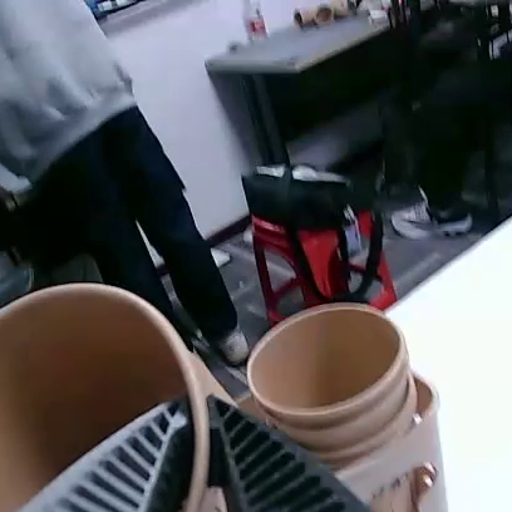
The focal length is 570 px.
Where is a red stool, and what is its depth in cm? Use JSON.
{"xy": [320, 244], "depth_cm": 156.2}
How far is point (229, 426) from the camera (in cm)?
12.2
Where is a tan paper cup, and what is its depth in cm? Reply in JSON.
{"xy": [77, 358], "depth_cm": 17.1}
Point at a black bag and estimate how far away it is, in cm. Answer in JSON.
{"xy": [298, 201], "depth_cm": 148.1}
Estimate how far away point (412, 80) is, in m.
2.089
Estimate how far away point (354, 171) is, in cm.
274.3
